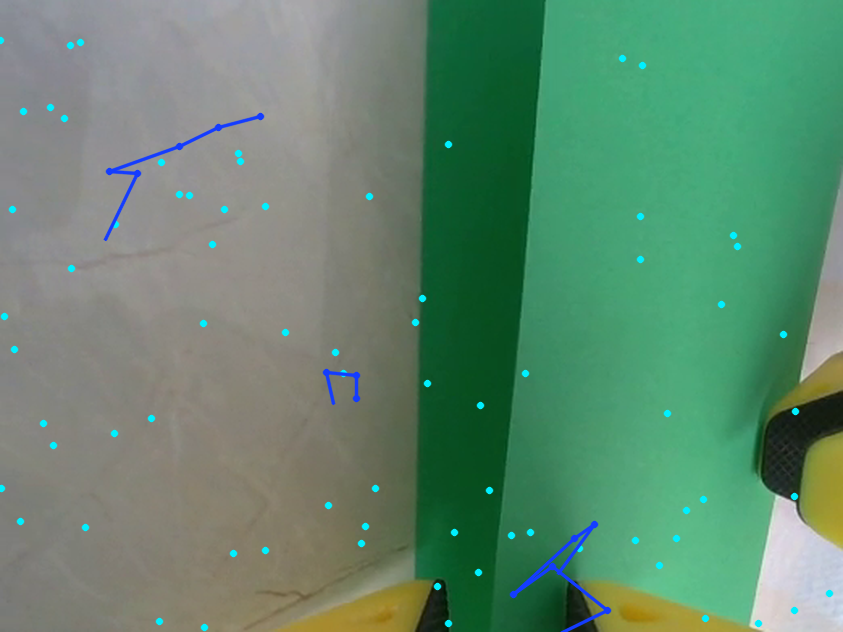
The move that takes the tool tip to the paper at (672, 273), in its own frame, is 2 centimetres to the right, 4 centimetres up and 2 centimetres forward.
